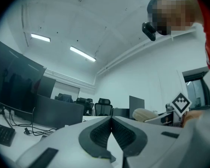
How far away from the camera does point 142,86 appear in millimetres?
1426

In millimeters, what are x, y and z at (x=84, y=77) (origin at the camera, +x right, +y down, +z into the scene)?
(-1327, -432, 3492)

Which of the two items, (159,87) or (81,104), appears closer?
(159,87)

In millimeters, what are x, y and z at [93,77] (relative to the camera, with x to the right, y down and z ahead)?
(-795, -438, 3842)

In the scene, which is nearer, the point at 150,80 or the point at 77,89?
the point at 150,80

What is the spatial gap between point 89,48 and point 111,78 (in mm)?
1785

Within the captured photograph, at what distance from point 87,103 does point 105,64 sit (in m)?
2.283

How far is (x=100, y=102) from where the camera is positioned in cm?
145.2

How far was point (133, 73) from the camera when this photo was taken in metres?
1.813

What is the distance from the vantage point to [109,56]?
2670 mm

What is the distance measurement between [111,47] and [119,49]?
379mm

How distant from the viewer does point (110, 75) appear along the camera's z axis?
9.329 feet

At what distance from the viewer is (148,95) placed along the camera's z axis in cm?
122.1

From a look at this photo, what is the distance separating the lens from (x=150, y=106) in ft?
3.573

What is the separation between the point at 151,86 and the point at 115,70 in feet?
5.724

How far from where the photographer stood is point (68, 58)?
294.7 cm

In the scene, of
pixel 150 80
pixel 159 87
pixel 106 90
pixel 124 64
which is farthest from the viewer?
pixel 106 90
